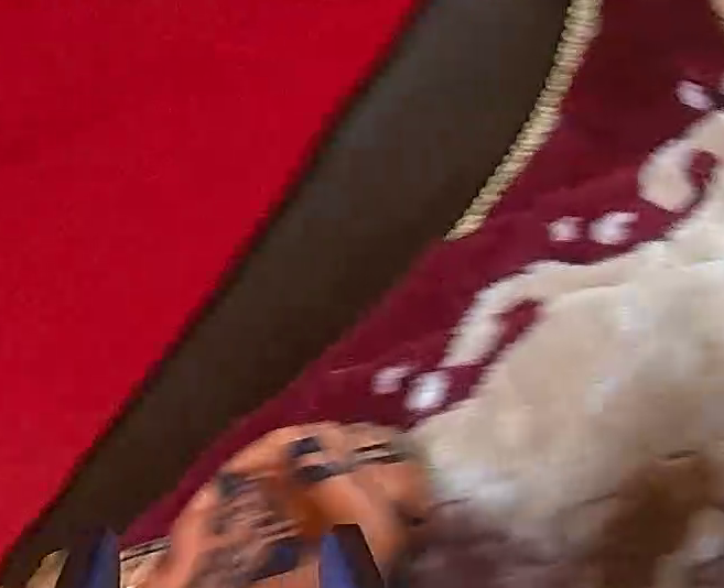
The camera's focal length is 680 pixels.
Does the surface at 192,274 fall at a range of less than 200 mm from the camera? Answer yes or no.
No
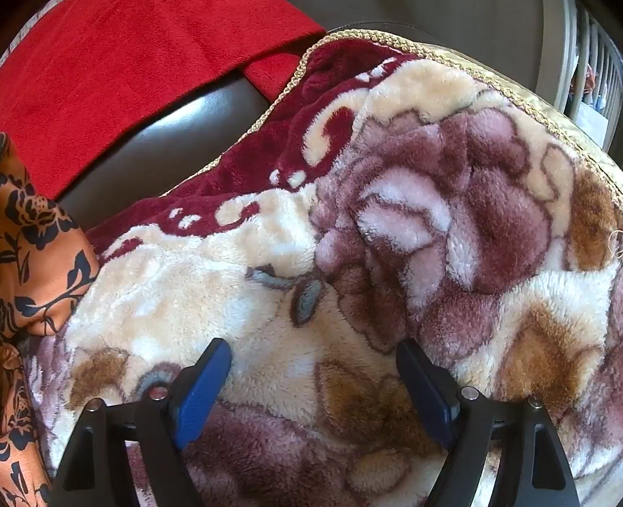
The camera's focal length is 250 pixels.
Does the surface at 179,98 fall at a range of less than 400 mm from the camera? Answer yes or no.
Yes
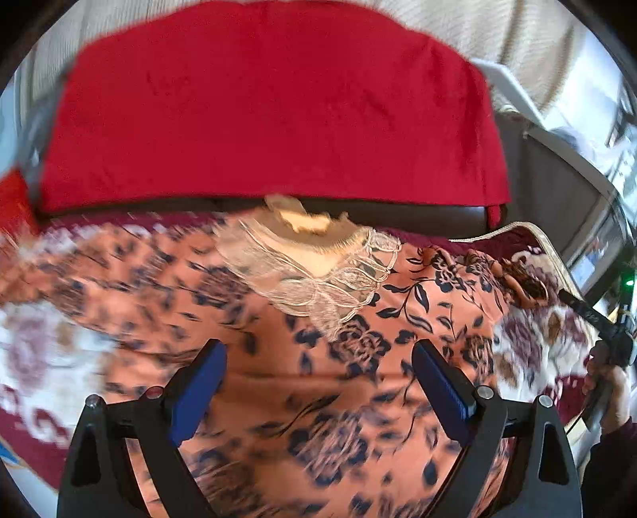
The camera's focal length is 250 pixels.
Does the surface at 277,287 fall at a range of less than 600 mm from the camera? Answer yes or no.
Yes
